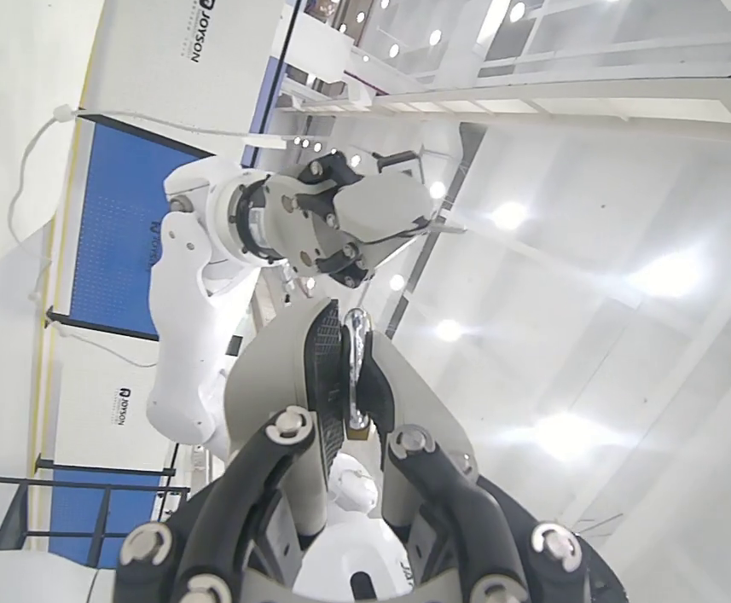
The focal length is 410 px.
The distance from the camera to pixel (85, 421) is 3.4 metres.
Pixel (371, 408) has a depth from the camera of 0.1 metres.
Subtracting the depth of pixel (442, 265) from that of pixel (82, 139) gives -3.6 metres.
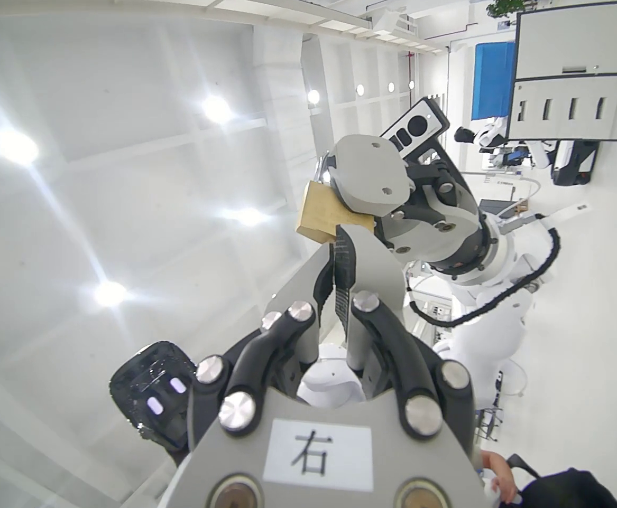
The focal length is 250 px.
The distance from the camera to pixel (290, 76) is 3.3 metres.
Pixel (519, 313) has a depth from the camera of 0.4 metres.
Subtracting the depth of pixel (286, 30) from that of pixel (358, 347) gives -2.8 metres.
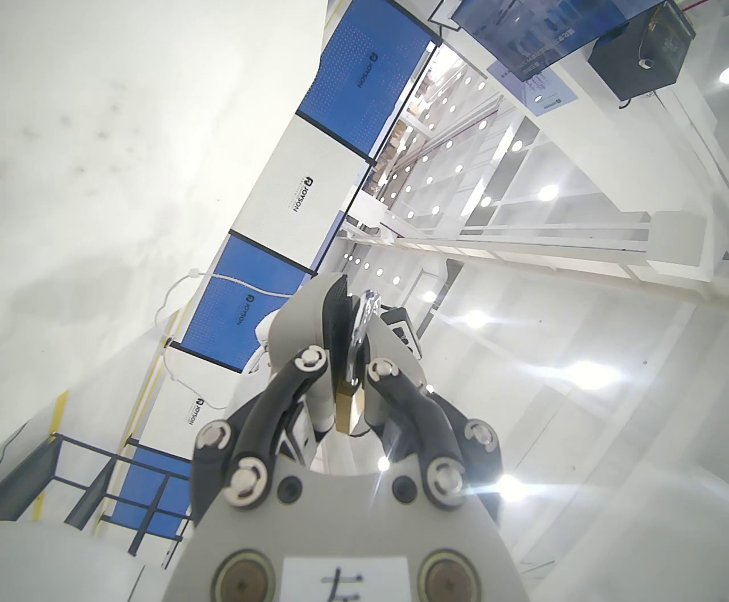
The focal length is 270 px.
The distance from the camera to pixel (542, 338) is 4.4 metres.
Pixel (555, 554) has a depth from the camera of 3.5 metres.
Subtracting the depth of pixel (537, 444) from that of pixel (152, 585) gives -3.8 metres.
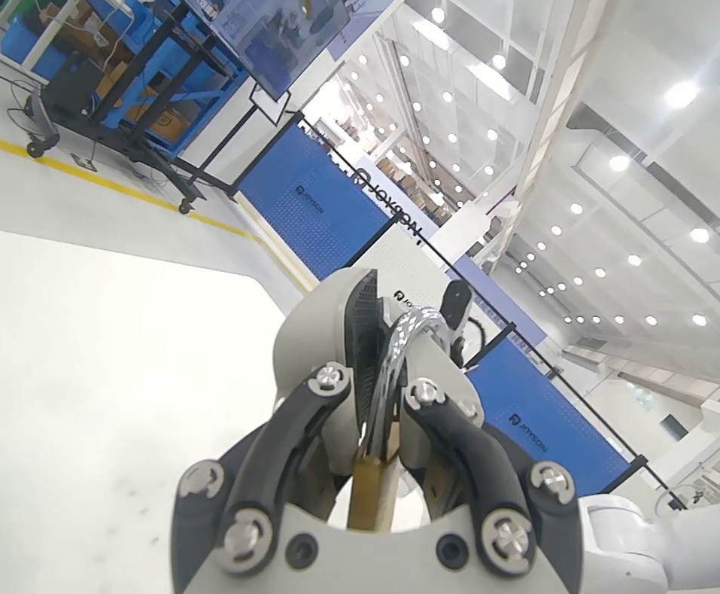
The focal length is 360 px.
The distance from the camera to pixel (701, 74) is 3.3 metres.
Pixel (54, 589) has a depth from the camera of 0.2 metres.
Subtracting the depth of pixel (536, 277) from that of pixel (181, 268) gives -5.9 metres.
